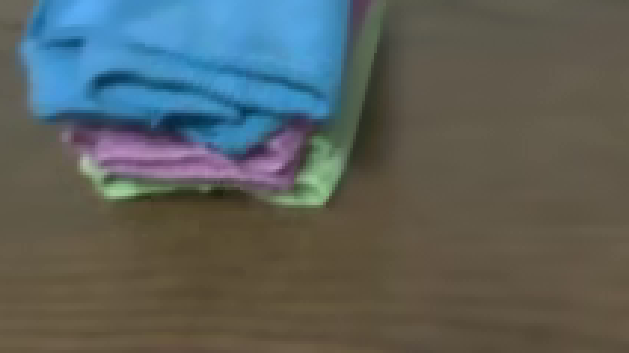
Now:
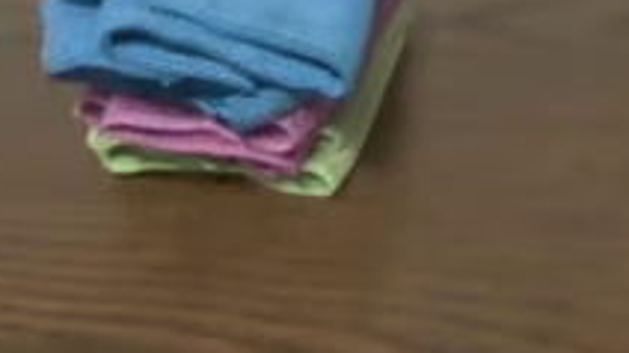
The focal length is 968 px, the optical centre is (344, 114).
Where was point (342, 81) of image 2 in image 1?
[326, 101]
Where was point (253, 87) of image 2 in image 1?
[240, 115]
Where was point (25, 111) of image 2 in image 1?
[14, 136]
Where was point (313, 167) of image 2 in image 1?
[305, 178]
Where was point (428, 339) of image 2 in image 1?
[434, 346]
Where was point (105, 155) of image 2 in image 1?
[99, 181]
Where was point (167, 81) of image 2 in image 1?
[156, 120]
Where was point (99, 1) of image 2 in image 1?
[79, 44]
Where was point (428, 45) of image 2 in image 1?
[405, 31]
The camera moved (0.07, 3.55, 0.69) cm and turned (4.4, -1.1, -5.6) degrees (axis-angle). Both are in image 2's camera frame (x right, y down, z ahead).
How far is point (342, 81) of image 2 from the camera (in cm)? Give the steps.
Match in image 1: (326, 101)
Lens distortion: small
With the camera's turn undone = (326, 101) rotated by (-4.4, 1.1, 5.6) degrees = (342, 175)
Shift in y = 175 - 81 = 94 px
Pixels from centre = 175 - 114 = 61 px
Depth = (focal length · move down - pixels from centre · move ahead) / shift = (968 · 3.55 - 61 · 0.69) / 94 = (3436.4 - 42.09) / 94 = 3394.31 / 94 = 36.1 cm
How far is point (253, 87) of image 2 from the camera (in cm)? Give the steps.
Match in image 1: (240, 115)
Lens distortion: small
With the camera's turn undone = (240, 115) rotated by (-4.4, 1.1, 5.6) degrees = (255, 180)
Shift in y = 180 - 87 = 93 px
Pixels from centre = 180 - 114 = 66 px
Depth = (focal length · move down - pixels from centre · move ahead) / shift = (968 · 3.55 - 66 · 0.69) / 93 = (3436.4 - 45.54) / 93 = 3390.86 / 93 = 36.5 cm
